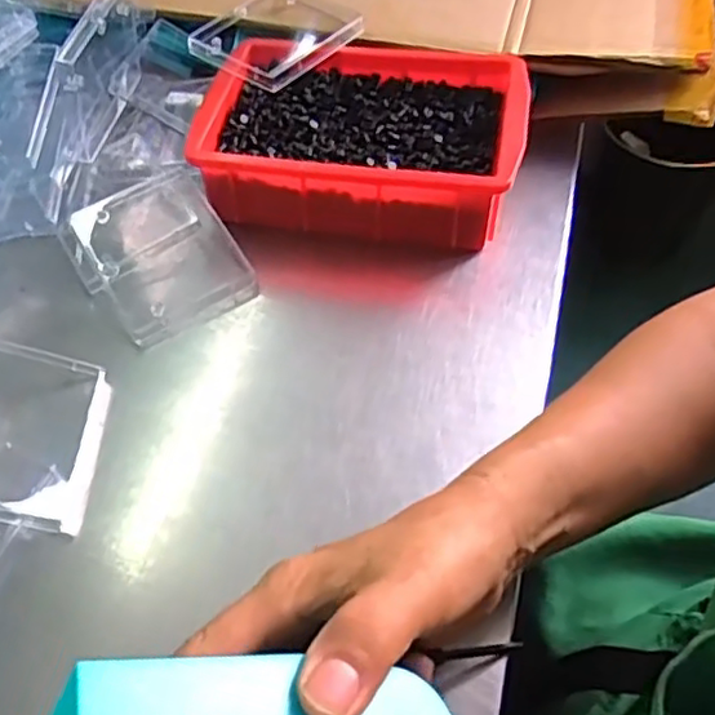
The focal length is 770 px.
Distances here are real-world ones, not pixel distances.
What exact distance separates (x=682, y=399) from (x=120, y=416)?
0.917 feet

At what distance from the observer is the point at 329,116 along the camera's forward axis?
51.7cm

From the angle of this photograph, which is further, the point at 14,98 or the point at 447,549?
the point at 14,98

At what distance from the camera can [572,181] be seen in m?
0.542

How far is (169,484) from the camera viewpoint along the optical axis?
392mm

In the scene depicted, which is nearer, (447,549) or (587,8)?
(447,549)

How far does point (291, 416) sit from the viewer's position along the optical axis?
41.8 centimetres

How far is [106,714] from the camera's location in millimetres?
192

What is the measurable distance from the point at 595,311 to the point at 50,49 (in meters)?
1.294

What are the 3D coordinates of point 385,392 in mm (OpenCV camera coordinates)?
(14, 19, 427)

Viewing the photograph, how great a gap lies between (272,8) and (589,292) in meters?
1.120

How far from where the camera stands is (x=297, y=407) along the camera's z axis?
1.385 feet

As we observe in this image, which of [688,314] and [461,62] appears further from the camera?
[461,62]

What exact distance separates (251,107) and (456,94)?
0.140m

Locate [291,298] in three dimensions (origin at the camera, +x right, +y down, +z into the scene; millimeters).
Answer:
(-43, -37, 481)

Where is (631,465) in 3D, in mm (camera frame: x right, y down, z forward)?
(113, 44, 337)

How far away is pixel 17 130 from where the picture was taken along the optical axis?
529mm

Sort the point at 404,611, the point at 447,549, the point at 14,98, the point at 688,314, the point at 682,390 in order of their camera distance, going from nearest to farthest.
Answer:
1. the point at 404,611
2. the point at 447,549
3. the point at 682,390
4. the point at 688,314
5. the point at 14,98

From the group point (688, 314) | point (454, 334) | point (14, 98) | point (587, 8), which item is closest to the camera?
point (688, 314)

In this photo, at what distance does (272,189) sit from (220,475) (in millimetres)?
185

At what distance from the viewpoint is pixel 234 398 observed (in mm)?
422

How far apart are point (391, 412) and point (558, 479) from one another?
119 millimetres

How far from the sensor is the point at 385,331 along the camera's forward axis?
1.505 feet
